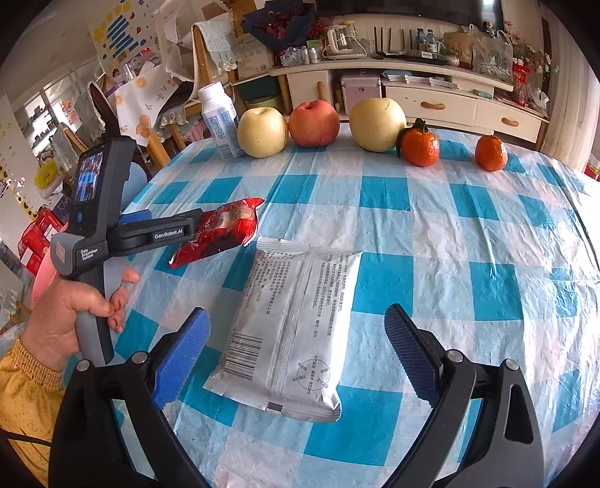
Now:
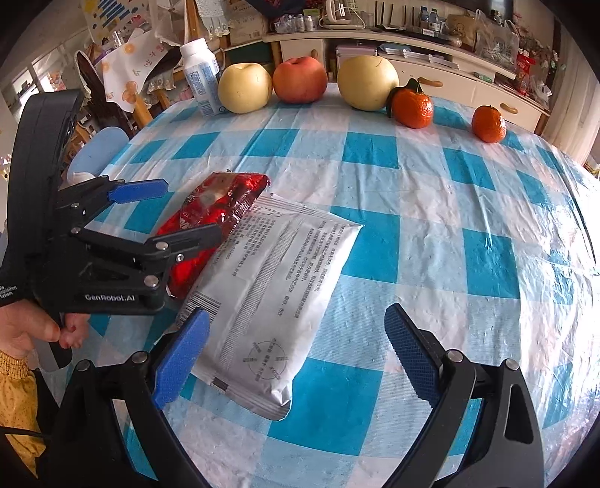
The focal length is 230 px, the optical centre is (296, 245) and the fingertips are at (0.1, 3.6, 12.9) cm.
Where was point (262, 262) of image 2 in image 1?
[290, 298]
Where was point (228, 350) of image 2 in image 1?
[278, 376]
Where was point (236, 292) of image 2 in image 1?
[273, 327]
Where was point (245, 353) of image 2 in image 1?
[293, 373]
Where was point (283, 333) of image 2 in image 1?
[321, 350]
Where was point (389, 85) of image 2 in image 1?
[398, 127]
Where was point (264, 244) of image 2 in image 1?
[286, 283]
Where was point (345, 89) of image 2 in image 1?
[357, 132]
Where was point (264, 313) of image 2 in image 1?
[302, 337]
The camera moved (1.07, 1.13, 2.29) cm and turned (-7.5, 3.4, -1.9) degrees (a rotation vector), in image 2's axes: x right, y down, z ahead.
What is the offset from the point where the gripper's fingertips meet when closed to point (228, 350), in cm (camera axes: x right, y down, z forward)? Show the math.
In image 1: (278, 376)
Lens distortion: too large to triangulate
Estimated depth ≈ 11.2 cm
Right of the camera ≈ -3.7 cm
Down from the camera ≈ 5.7 cm
Offset = (right, down, depth) − fingertips = (-3.7, 5.7, 11.2) − (0.1, 3.6, 12.9) = (-3.8, 2.1, -1.7) cm
Between the fingers? maybe
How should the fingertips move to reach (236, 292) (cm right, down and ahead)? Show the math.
In image 1: (273, 327)
Lens distortion: too large to triangulate
Estimated depth ≈ 12.7 cm
Right of the camera ≈ -3.5 cm
Down from the camera ≈ 2.7 cm
Offset = (right, down, depth) − fingertips = (-3.5, 2.7, 12.7) − (0.1, 3.6, 12.9) = (-3.6, -0.9, -0.2) cm
Between the fingers? maybe
